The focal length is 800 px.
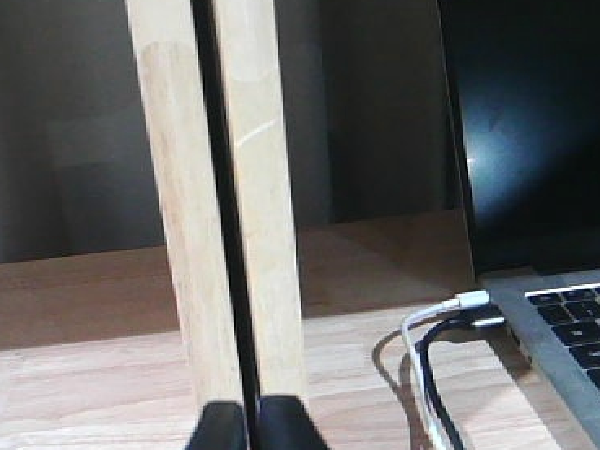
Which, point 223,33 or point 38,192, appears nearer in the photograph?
point 223,33

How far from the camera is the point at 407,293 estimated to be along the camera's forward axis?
0.488 m

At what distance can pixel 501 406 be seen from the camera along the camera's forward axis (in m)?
0.384

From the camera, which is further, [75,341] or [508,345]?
[75,341]

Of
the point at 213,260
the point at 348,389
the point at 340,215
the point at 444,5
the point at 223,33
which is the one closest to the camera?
the point at 223,33

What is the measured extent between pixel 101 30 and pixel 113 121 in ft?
0.230

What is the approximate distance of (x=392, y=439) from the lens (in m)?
0.367

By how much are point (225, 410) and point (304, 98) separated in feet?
1.718

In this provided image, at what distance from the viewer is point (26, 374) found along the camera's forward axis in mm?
437

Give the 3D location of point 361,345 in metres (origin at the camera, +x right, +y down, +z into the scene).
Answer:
(0.034, 0.066, 0.440)

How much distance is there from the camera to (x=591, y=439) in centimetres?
34.3

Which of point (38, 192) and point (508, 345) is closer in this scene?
point (508, 345)

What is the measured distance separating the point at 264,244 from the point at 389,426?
0.150 m

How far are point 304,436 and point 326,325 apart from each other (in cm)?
36.1

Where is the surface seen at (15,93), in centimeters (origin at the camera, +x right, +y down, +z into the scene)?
(-21.8, -10.1, 61.0)

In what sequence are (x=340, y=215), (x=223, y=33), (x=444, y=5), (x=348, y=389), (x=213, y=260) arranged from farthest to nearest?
(x=340, y=215) → (x=444, y=5) → (x=348, y=389) → (x=213, y=260) → (x=223, y=33)

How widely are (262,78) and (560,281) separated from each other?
0.274 meters

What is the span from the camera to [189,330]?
0.267m

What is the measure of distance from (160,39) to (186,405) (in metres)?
0.222

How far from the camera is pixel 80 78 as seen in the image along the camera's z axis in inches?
24.23

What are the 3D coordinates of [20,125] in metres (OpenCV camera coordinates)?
(-0.218, -0.078, 0.621)

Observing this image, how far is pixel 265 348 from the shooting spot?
0.280 metres

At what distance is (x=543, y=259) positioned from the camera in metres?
0.476
